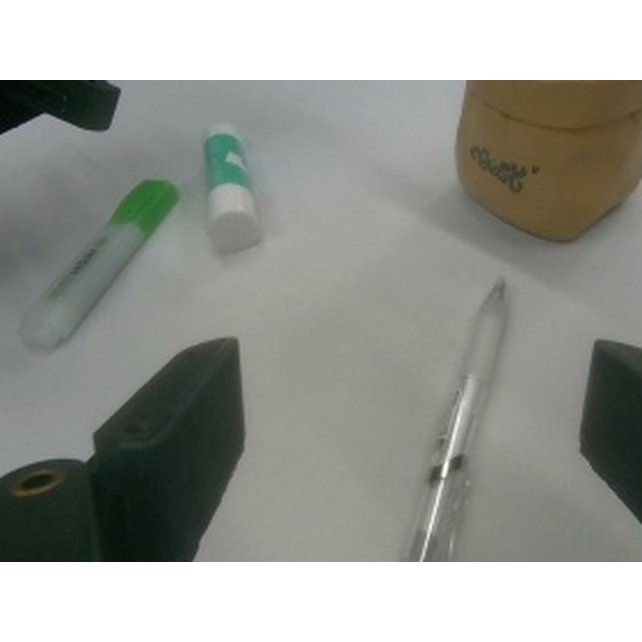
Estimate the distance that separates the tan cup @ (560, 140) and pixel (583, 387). ~9.4 cm
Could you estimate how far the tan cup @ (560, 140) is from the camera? ~18.2 cm
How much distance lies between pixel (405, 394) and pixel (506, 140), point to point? ~11.2 cm
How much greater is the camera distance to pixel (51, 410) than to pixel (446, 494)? ~8.0 cm
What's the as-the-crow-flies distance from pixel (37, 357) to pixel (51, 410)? ~3.8 cm
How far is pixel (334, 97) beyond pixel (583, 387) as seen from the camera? ~17.8 cm
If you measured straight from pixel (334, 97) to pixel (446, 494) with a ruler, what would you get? ~29.2 cm
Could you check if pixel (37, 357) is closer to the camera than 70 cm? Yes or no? yes
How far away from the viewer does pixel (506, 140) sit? ~20.0 cm
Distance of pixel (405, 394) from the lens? ~19.2 cm
